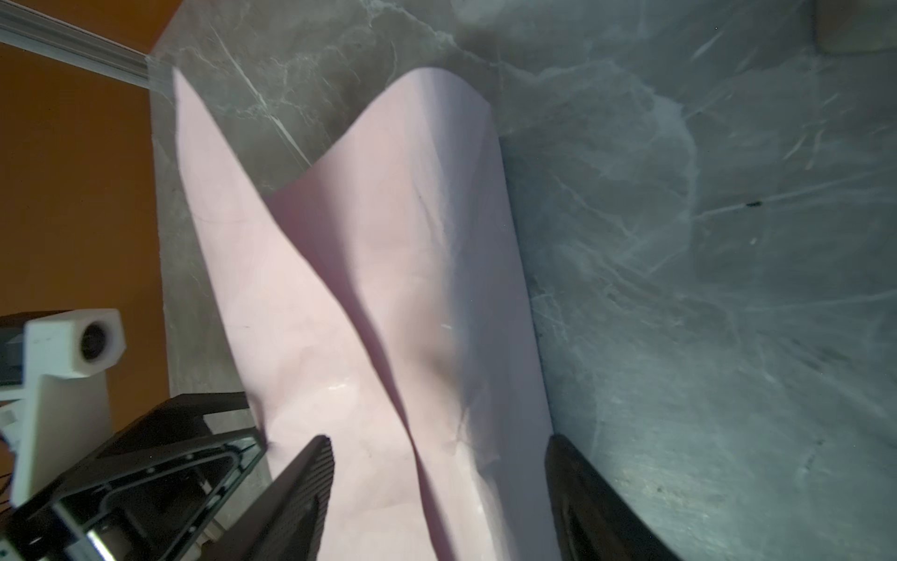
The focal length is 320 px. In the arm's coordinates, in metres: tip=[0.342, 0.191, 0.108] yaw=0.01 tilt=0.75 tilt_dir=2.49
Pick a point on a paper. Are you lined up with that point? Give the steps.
Paper: at (397, 361)
Where the gripper would land if it went straight down: (471, 421)
Error right in the image ≈ -0.032 m
Error up in the image ≈ 0.015 m
Image right, in the arm's axes = (cos(yaw), sin(yaw)) = (cos(0.01), sin(0.01)) = (1.000, 0.010)
Image up, in the arm's axes = (-sin(yaw), cos(yaw)) = (-0.010, 1.000)
Move = error right · image right + error up · image up = -0.032 · (1.000, 0.010) + 0.015 · (-0.010, 1.000) = (-0.032, 0.015) m
New position = tip + move = (0.342, 0.191) + (-0.032, 0.015) = (0.310, 0.206) m
Distance to move = √((-0.032)² + 0.015²) = 0.035 m
Lined up (within 0.02 m)? 0.035 ≥ 0.02, so no
